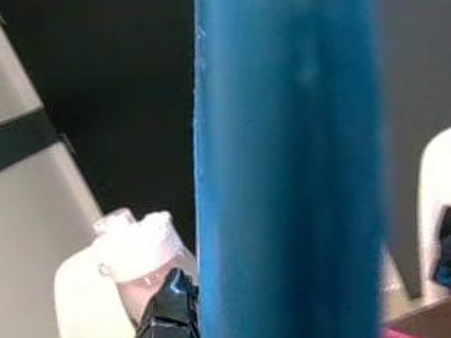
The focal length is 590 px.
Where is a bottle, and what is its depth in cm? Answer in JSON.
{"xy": [135, 272], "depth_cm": 47.8}
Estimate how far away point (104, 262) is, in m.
0.497
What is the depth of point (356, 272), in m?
0.044
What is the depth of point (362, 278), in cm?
4.5
